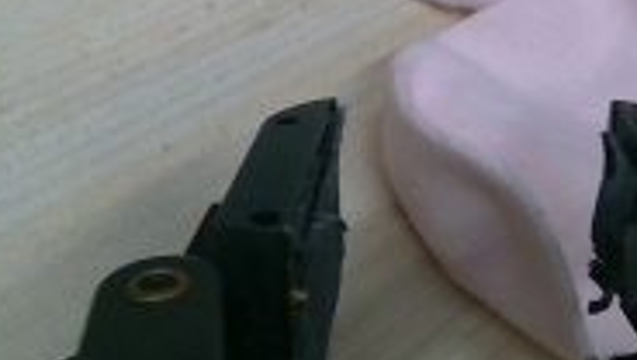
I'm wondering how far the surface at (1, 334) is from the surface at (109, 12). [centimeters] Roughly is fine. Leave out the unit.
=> 6
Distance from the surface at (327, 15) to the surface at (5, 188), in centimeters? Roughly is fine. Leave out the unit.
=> 6
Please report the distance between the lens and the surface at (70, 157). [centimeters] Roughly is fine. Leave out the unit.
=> 13
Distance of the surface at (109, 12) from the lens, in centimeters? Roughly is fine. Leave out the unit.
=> 14
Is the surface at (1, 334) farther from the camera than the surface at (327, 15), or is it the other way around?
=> surface at (327, 15)
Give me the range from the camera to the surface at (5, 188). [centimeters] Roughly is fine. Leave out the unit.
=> 12
